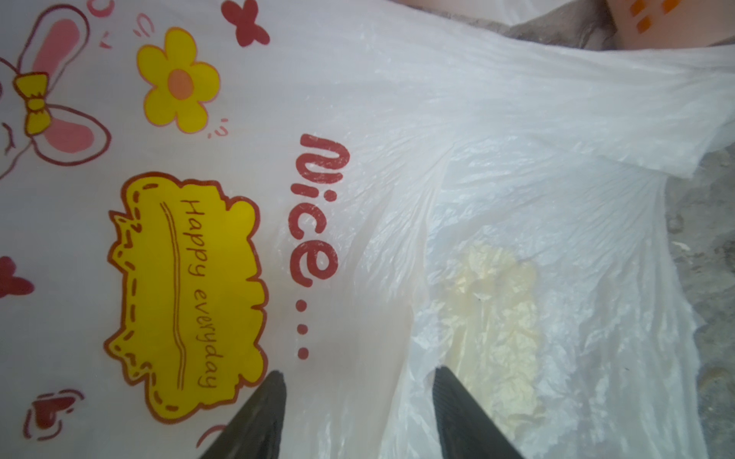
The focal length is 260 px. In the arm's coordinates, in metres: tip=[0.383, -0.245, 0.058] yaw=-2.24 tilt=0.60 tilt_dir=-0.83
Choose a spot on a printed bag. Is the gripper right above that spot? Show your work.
Printed bag: pixel (198, 158)
Spot straight below the gripper: (353, 348)
Gap right in the picture ≈ -0.081 m
Gap up in the picture ≈ 0.091 m
Picture right, in the arm's axes = (cos(yaw), sin(yaw)) = (cos(-2.24), sin(-2.24)) = (-0.620, -0.784)
Picture up, in the arm's axes = (-sin(yaw), cos(yaw)) = (0.784, -0.620)
Move = gap right × picture right + gap up × picture up = -0.081 × (-0.620, -0.784) + 0.091 × (0.784, -0.620) = (0.122, 0.007) m
New position = tip + move = (0.383, -0.245) + (0.122, 0.007) = (0.505, -0.238) m
Length of the move = √(0.122² + 0.007²) = 0.122 m
Lined up (within 0.02 m)? 0.122 ≥ 0.02, so no
